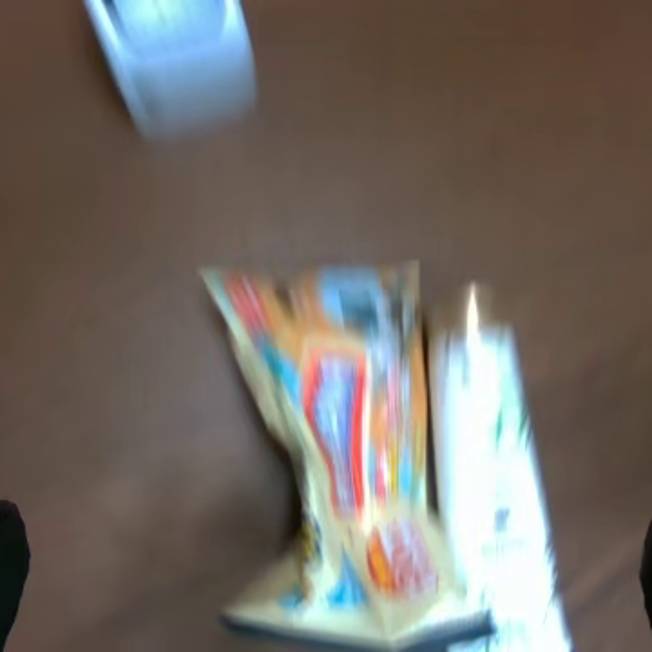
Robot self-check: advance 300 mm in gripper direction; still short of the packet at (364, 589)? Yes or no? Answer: no
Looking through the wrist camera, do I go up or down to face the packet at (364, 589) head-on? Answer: down
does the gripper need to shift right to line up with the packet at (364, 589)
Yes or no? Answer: yes
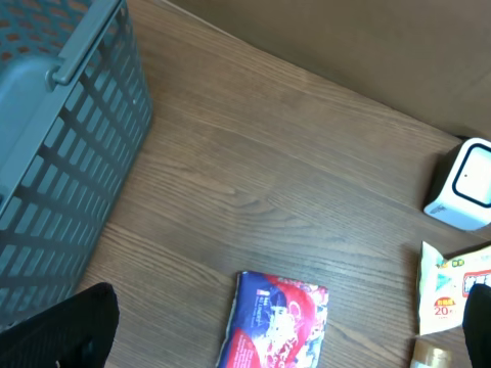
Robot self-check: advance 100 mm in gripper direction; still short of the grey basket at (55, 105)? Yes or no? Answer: yes
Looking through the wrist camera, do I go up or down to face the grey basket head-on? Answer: up
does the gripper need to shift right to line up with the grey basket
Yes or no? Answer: no
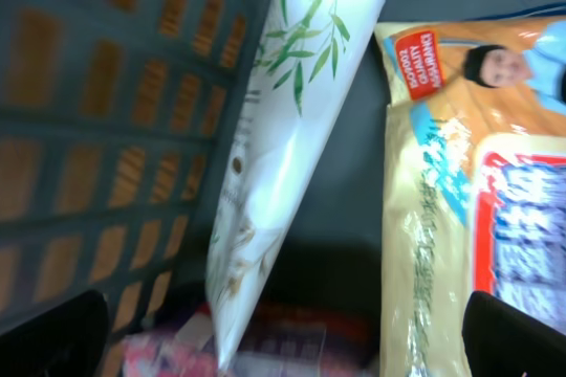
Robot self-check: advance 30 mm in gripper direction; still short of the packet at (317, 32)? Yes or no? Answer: yes
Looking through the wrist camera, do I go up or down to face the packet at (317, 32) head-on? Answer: up
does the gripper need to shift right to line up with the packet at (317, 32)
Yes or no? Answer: yes
